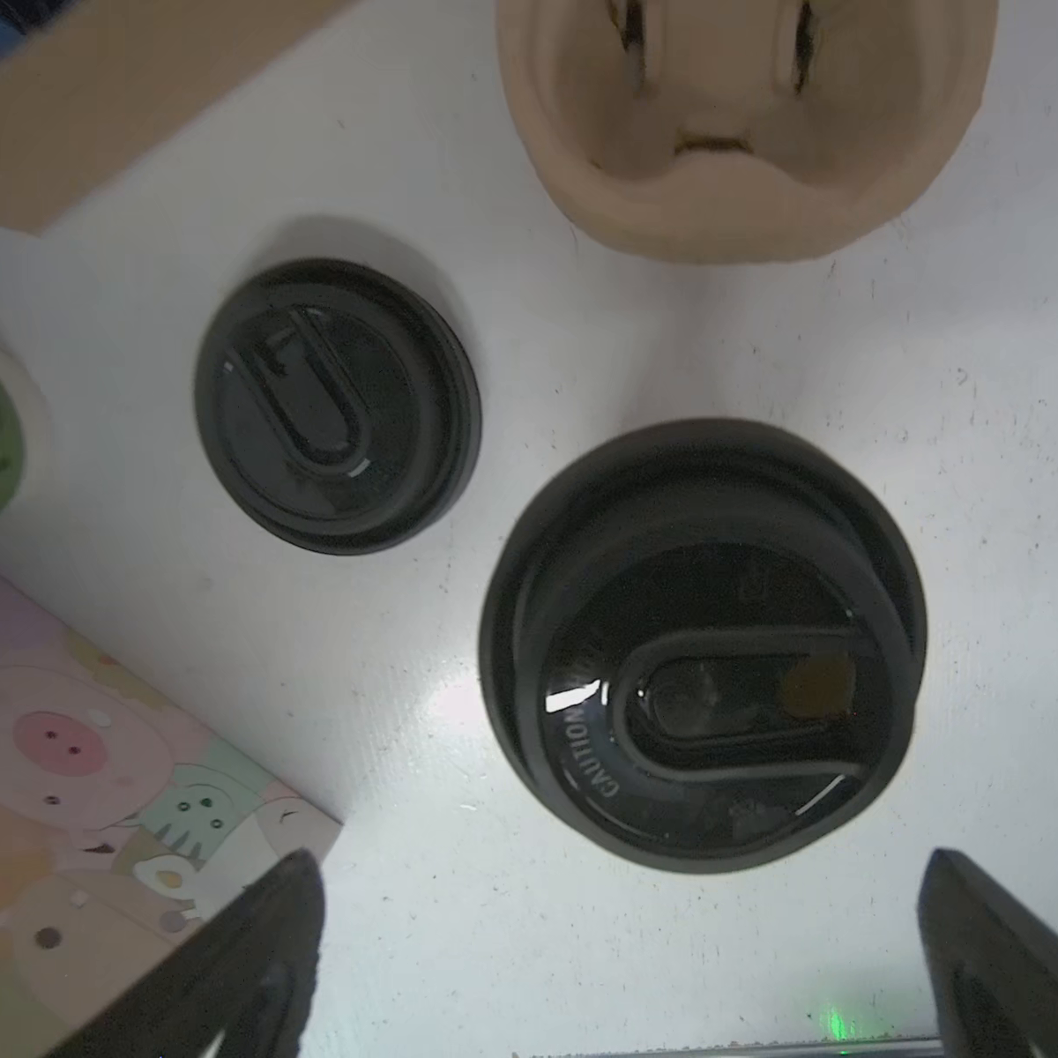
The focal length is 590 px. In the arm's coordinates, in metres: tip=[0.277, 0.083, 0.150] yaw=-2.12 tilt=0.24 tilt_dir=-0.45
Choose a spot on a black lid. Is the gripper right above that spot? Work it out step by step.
Black lid: at (333, 368)
Where the gripper would land: (604, 807)
Gap right in the image ~ -0.083 m
Gap up in the image ~ 0.078 m
Image right, in the arm's axes = (cos(yaw), sin(yaw)) = (cos(-2.12), sin(-2.12)) = (-0.522, -0.853)
Image up, in the arm's axes = (-sin(yaw), cos(yaw)) = (0.853, -0.522)
Move = gap right * image right + gap up * image up = -0.083 * (-0.522, -0.853) + 0.078 * (0.853, -0.522) = (0.110, 0.030) m
Target = tip + move = (0.277, 0.083) + (0.110, 0.030) = (0.387, 0.113) m
Length of the move = sqrt(0.110**2 + 0.030**2) = 0.114 m
Lined up (within 0.02 m)? 0.114 >= 0.02, so no
